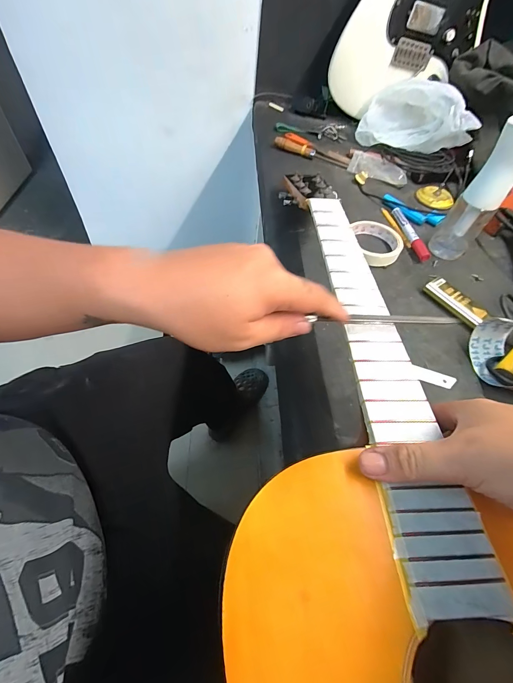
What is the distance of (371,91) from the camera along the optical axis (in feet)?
2.406

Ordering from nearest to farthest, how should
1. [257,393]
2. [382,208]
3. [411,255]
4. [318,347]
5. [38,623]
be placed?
[38,623] → [318,347] → [411,255] → [382,208] → [257,393]

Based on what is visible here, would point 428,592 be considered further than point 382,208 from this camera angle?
No

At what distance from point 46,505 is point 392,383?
387mm

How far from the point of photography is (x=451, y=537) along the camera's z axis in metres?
0.198

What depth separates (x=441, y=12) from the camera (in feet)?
2.035

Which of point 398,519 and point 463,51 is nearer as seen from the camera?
point 398,519

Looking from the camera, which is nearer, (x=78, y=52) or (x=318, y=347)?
(x=318, y=347)

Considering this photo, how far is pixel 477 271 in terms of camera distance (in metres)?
0.510

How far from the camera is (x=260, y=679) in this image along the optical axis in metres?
0.161

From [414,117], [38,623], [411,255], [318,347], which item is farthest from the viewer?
[414,117]

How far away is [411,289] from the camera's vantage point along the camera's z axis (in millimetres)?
472

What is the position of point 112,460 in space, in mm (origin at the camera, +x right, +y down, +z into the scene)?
(-242, 200, 506)

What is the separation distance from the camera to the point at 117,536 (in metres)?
0.454

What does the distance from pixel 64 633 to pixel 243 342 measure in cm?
27.3

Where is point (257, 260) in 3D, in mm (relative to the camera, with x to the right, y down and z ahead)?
(0, -58, 216)

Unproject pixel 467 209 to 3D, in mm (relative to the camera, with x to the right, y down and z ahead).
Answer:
(318, -199, 467)

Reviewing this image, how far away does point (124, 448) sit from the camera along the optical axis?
51.8cm

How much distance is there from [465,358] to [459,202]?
0.250 m

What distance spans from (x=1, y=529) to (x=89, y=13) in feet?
5.040

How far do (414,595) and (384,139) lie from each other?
0.817m

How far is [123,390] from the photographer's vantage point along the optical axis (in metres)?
0.539

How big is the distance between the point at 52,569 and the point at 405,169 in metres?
0.833
